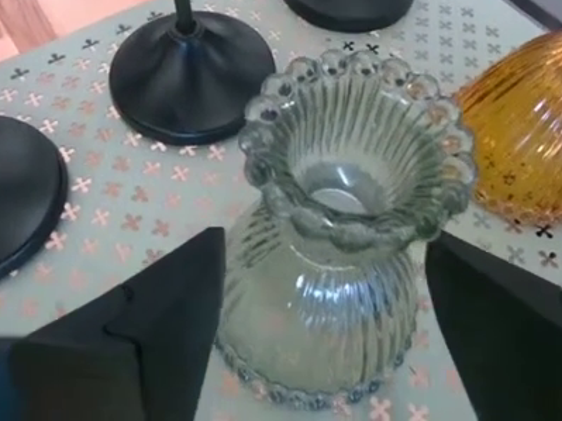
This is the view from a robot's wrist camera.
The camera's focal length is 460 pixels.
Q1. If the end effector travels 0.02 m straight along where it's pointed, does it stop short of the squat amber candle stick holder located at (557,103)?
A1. yep

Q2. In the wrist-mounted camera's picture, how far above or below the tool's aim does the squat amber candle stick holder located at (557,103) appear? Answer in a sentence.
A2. To bring the jaws onto the squat amber candle stick holder located at (557,103) vertically in the wrist view, the gripper should travel 0.025 m up.

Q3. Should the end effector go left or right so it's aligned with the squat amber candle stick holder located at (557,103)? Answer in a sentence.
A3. Horizontally, the squat amber candle stick holder located at (557,103) is offset from the gripper to the right.

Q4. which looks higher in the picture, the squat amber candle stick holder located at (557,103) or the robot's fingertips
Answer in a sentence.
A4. In the picture, the squat amber candle stick holder located at (557,103) appears higher than the robot's fingertips.

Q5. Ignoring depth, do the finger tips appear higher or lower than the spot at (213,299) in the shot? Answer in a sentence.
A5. The finger tips are higher in the shot.

